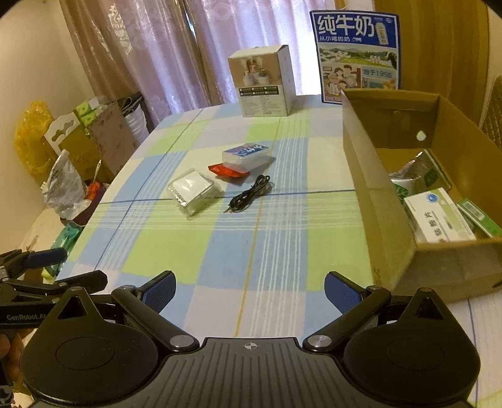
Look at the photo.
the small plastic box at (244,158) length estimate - 0.091 m.
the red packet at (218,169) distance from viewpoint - 0.427 m.
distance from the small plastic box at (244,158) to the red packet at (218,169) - 0.063 m.
